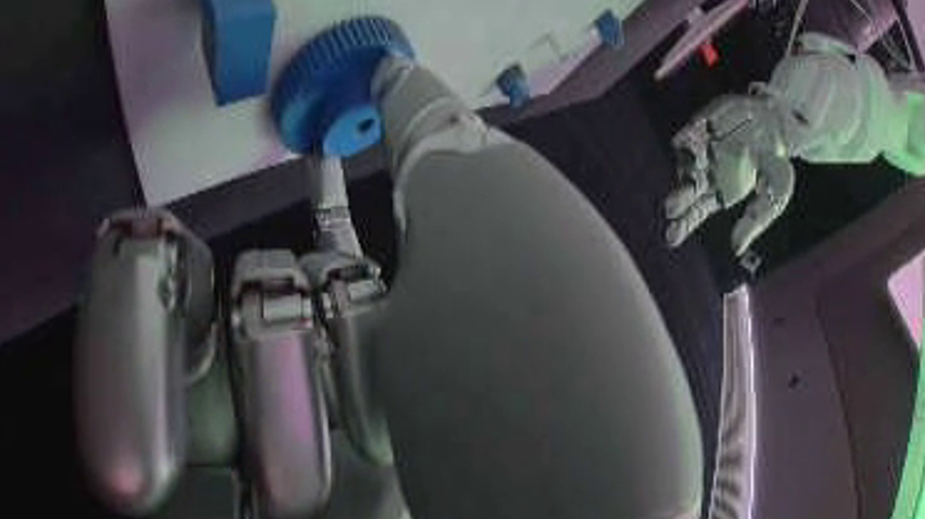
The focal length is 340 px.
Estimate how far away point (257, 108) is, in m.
0.112
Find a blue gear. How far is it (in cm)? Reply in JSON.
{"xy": [319, 100], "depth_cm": 11.2}
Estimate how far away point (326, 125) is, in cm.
11.6
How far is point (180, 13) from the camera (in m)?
0.062
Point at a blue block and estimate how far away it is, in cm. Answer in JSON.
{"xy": [237, 1], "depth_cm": 5.3}
